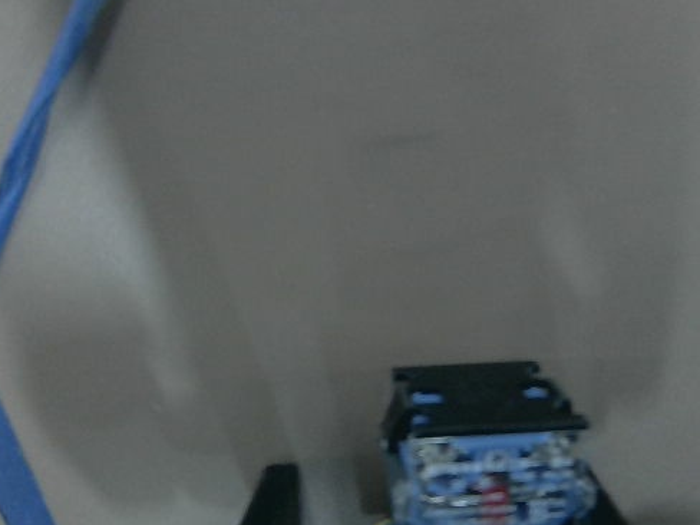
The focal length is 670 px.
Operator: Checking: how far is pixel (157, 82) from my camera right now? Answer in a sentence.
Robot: The estimated depth of pixel (157, 82) from the camera is 0.123 m.
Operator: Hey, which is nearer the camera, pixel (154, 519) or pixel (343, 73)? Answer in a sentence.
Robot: Comparing how far pixel (154, 519) and pixel (343, 73) are from the camera, the nearer is pixel (343, 73).
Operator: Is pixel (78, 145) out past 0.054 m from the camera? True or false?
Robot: true
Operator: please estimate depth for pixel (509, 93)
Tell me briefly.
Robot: In camera coordinates, pixel (509, 93) has a depth of 0.130 m.
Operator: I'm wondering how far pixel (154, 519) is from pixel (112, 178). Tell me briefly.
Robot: The distance from pixel (112, 178) to pixel (154, 519) is 0.077 m.
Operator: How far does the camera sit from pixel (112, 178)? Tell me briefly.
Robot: By my estimate, pixel (112, 178) is 0.128 m from the camera.
